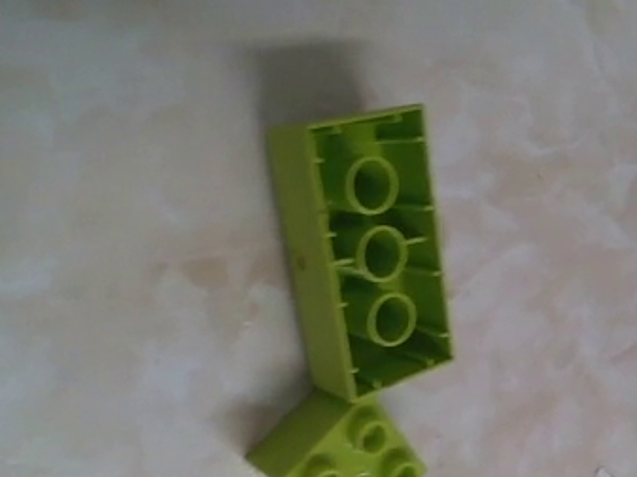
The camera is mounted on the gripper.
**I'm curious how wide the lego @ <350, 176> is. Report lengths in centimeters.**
About 3.6 cm

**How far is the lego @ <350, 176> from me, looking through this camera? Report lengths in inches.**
About 6.5 in

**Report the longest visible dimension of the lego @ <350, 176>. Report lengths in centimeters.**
About 6.3 cm

